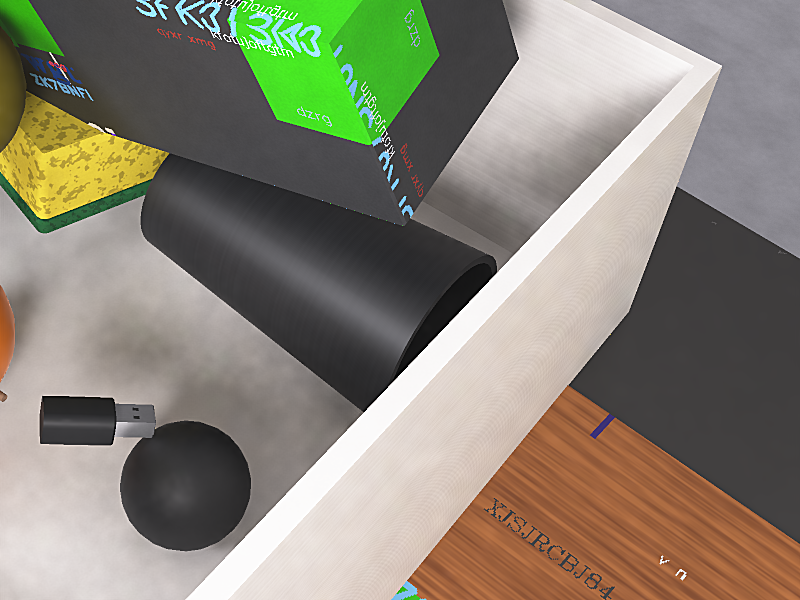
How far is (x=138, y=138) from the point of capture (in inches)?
17.30

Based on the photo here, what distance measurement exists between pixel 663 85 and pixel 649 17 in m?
1.30

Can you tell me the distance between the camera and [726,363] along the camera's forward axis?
50.8 centimetres

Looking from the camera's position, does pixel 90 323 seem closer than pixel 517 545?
No

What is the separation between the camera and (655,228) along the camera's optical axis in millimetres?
477

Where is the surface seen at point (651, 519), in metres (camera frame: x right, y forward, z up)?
(0.085, 0.456, -0.074)

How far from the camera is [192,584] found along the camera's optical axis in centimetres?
41.6

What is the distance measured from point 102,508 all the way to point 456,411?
0.430 feet

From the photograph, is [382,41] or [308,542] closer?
[308,542]

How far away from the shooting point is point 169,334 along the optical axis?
1.575ft

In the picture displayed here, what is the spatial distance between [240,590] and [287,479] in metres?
0.16

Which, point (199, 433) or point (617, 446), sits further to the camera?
point (617, 446)

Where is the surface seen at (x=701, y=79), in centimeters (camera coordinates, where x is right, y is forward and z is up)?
(9.5, 42.4, 6.9)

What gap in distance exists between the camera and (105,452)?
444 millimetres

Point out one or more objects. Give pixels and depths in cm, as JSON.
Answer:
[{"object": "ball", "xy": [185, 486], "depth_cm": 39.6}, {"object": "cup", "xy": [314, 271], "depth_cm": 43.2}]

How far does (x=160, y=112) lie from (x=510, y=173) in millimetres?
146

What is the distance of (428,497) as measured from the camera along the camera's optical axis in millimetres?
394

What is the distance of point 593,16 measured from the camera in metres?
0.44
